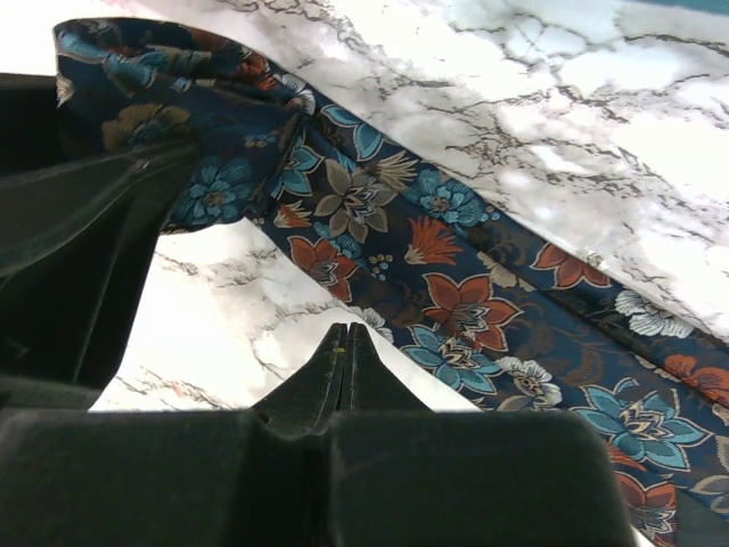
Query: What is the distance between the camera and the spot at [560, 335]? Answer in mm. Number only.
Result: 162
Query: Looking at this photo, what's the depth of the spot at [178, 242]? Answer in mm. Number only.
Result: 228
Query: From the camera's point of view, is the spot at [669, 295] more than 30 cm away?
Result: no
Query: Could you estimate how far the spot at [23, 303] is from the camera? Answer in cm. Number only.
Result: 9.9
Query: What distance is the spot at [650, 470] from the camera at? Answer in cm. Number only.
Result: 16.3
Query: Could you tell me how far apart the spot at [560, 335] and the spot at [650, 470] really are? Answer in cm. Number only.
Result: 6.1
